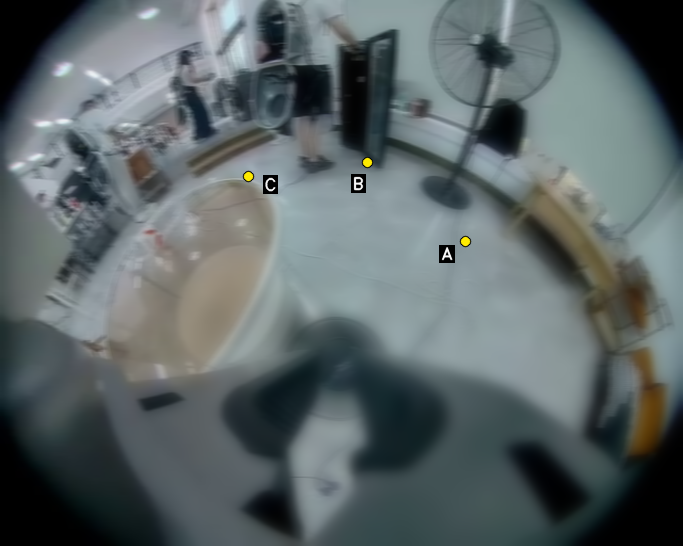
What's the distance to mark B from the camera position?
1275 millimeters
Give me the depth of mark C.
1274 millimeters
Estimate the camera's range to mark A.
793 millimeters
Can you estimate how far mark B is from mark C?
1119 millimeters
